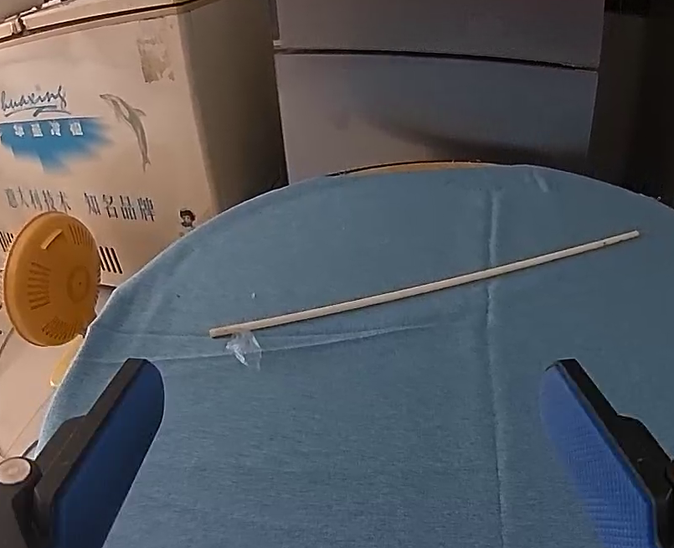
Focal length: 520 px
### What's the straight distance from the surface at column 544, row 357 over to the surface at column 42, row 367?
roughly 1390 mm

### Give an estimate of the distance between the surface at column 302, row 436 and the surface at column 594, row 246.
roughly 431 mm

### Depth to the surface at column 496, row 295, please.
roughly 550 mm

